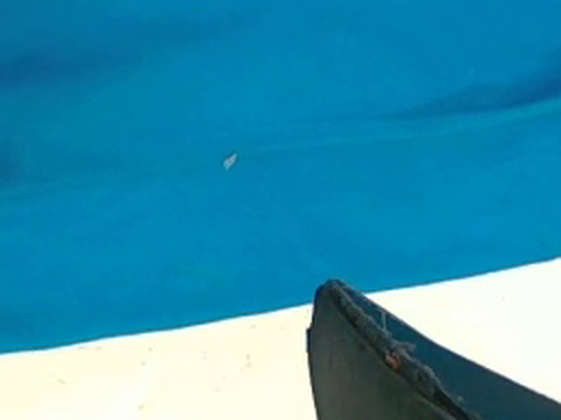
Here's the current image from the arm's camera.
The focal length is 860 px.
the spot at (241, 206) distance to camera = 0.320 m.
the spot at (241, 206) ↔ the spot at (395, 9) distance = 0.088 m.
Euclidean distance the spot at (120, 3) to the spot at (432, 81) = 0.128 m.
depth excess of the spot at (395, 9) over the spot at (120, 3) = 0.052 m.
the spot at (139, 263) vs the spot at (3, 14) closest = The spot at (3, 14).
